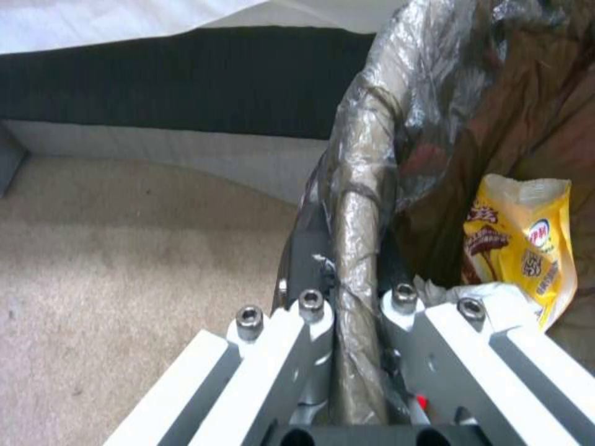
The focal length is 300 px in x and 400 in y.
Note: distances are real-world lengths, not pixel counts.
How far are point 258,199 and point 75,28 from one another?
370 millimetres

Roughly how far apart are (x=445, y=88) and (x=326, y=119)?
0.252 m

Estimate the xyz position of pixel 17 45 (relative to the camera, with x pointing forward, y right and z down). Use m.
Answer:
(0.302, -0.282, -0.136)

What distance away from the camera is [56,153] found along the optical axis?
640mm

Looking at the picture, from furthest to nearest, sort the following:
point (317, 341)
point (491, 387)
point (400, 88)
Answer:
point (400, 88) > point (317, 341) > point (491, 387)

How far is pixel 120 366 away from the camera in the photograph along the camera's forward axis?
0.458 m

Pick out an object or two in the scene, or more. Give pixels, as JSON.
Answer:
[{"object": "yellow wrapper", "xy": [527, 241]}]

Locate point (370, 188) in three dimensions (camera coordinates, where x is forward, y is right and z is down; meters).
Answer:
(0.106, 0.026, -0.010)

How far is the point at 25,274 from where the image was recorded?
51.6 centimetres

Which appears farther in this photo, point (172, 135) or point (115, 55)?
point (172, 135)

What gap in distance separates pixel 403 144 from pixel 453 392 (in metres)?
0.077

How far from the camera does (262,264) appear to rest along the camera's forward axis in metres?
0.548

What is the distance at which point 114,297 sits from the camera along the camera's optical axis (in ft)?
1.662

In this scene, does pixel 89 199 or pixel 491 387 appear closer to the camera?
pixel 491 387

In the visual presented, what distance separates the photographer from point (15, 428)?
42.0cm

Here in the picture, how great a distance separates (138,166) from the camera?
2.091 ft

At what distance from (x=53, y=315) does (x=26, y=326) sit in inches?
1.46

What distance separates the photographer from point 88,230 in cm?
56.2
